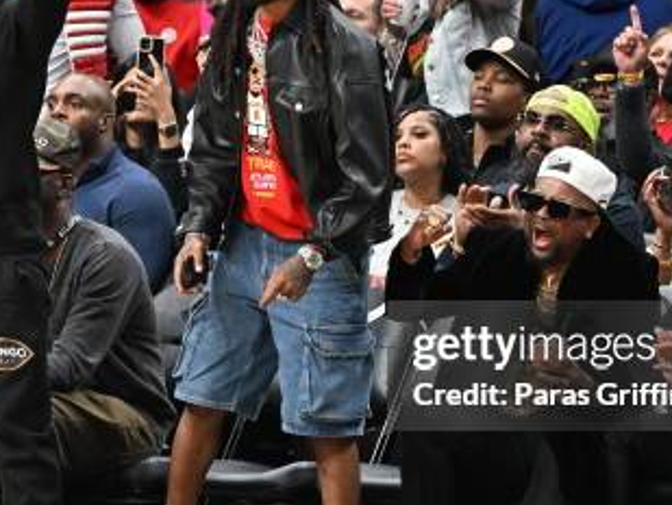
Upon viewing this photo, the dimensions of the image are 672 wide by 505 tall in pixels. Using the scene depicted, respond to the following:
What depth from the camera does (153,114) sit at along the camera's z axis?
23.9 meters

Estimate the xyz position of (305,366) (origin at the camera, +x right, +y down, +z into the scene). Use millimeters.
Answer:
(-92, 346, 18127)

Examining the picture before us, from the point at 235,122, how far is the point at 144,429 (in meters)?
1.97

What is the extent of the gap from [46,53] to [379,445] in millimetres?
2378

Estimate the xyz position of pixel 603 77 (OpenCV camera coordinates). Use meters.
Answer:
(1.01, -0.66, 22.70)

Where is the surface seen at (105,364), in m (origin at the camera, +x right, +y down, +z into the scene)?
(-0.79, 0.38, 20.43)

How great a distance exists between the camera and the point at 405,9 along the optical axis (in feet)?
78.9

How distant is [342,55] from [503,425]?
123 cm

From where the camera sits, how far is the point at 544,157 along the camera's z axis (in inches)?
750

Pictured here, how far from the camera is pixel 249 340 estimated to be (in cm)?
1863

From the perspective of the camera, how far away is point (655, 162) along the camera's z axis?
68.5 ft

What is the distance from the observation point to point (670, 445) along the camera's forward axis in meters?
18.2

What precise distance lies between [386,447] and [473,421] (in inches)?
75.8

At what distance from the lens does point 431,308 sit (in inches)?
743

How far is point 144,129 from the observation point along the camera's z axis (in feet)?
81.0

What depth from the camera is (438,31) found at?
925 inches

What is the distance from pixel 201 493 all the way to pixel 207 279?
0.89 meters

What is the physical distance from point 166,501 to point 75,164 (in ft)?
5.38
